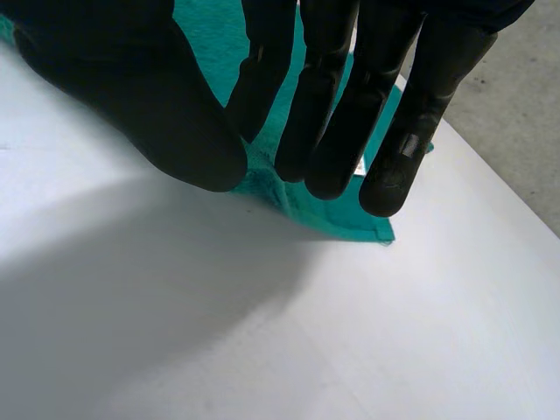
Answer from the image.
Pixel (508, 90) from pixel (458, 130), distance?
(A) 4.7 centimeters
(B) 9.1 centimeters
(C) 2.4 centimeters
(B)
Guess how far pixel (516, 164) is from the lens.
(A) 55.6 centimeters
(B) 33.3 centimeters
(A)
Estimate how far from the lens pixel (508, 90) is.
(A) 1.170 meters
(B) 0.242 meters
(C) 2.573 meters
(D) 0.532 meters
(D)
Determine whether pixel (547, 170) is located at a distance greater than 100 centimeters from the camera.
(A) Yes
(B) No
(B)
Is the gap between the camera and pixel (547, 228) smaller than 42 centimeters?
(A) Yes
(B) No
(B)
